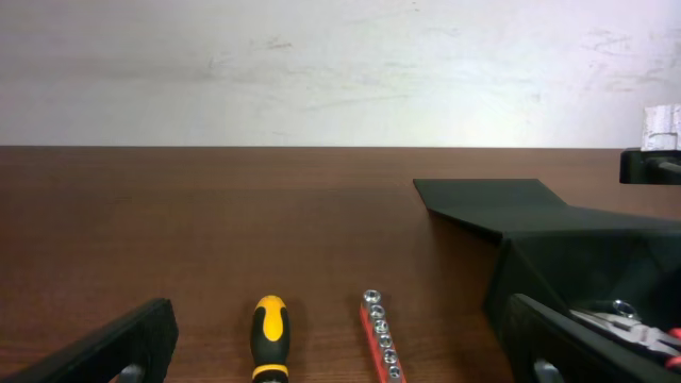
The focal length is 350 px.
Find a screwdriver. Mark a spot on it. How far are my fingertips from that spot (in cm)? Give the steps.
Where the fingertips would meet: pixel (338, 314), depth: about 9.5 cm
Screwdriver: pixel (270, 330), depth: about 25.2 cm
Ahead = object depth - fingertip depth = 25.2 - 9.5 = 15.7 cm
Right of the fingertips: about -5.1 cm
Down from the fingertips: about 6.7 cm
Total distance = sqrt(ahead^2 + right^2 + down^2) = sqrt(15.7^2 + (-5.1)^2 + 6.7^2) = 17.8 cm
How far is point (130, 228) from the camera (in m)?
0.395
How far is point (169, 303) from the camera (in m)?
0.094
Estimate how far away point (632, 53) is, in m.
0.587
